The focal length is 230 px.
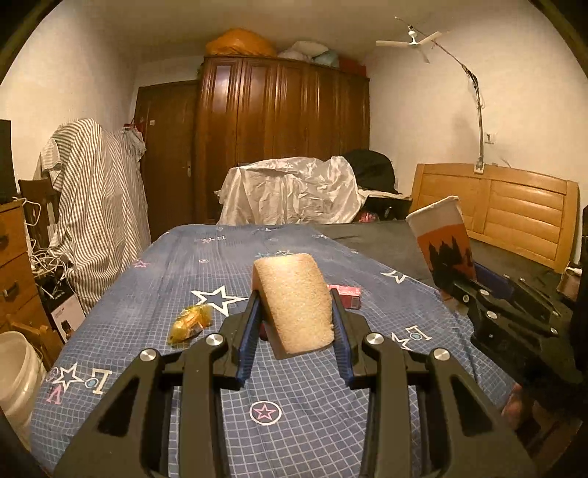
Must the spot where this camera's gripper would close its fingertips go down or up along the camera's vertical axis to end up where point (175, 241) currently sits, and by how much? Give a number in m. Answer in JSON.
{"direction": "up", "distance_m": 0.058}

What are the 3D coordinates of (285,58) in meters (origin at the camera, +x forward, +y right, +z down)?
(1.780, -0.108, -1.976)

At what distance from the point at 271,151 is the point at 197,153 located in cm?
71.1

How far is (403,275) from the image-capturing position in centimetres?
68.8

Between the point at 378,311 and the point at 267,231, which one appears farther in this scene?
the point at 267,231

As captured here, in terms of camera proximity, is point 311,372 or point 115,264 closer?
point 311,372

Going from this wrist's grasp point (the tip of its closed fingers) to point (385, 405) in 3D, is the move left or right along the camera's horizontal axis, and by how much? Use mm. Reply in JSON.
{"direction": "right", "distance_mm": 24}

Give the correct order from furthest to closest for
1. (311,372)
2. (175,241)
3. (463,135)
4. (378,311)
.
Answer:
(463,135) > (175,241) > (378,311) > (311,372)

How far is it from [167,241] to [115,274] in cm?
53.0

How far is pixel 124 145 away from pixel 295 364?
7.299 ft

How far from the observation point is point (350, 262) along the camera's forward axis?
0.800 metres

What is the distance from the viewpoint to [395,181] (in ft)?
6.579

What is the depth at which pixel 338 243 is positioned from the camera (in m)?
1.062

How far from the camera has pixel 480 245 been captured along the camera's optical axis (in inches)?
41.33

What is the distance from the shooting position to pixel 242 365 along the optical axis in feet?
0.222

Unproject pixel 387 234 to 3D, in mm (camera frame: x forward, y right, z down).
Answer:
(1291, 554, -73)

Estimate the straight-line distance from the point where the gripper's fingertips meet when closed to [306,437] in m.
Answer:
0.199

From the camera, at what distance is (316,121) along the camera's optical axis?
2.100 meters

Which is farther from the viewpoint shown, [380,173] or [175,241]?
[380,173]

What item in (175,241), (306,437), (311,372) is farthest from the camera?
(175,241)

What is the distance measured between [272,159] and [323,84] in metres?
1.069

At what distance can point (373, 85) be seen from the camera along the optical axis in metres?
2.075

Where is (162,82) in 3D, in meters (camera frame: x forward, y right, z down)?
(1.812, -1.582, -1.950)

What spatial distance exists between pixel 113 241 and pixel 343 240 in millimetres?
1395

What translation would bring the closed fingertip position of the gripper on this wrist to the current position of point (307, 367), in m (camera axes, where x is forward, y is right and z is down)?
(0.182, 0.019, 0.149)

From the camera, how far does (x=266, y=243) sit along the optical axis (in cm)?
99.8

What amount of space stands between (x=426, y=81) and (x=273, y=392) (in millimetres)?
2332
